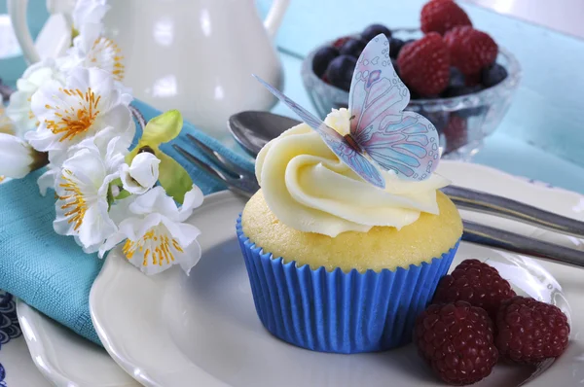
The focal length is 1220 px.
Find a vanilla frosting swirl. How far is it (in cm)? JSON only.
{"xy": [334, 187], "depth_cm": 37.1}
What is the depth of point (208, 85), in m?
0.515
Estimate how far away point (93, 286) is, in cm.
38.0
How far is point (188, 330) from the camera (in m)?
0.386
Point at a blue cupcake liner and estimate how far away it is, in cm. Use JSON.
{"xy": [340, 300], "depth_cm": 37.8}
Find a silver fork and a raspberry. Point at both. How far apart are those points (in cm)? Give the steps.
Silver fork: at (221, 168), depth ~ 45.9 cm
Raspberry: at (473, 285), depth ~ 37.5 cm
Gap across the image ~ 9.1 cm
Depth gap = 45.9 - 37.5 = 8.4 cm
Distance = sqrt(gap across the image**2 + depth gap**2) = sqrt(9.1**2 + 8.4**2) = 12.4 cm
